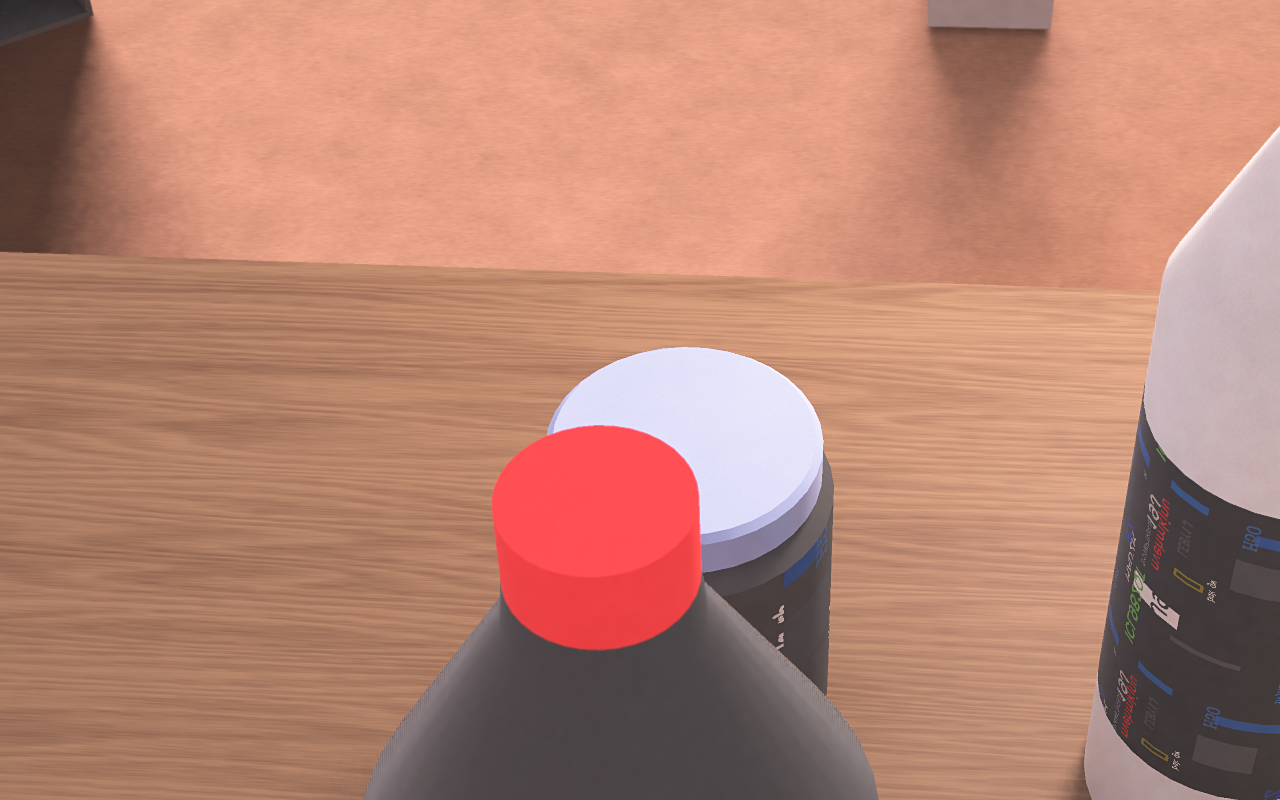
Which is farther out, the surface at (1190, 578) or the surface at (693, 619)?
The surface at (1190, 578)

distance the surface at (693, 619) and the surface at (586, 362)
Give it in m.
0.47 metres

The surface at (679, 369) is how far from the surface at (1190, 578)? Give it in m.
0.16 metres

Which is more close to camera, the surface at (586, 362) or the surface at (679, 369)?
The surface at (679, 369)

is the surface at (926, 59) behind the surface at (958, 335) depth-wise
Yep

In this picture, how far from the camera is the surface at (1154, 532)? Give it in m.
0.57 metres

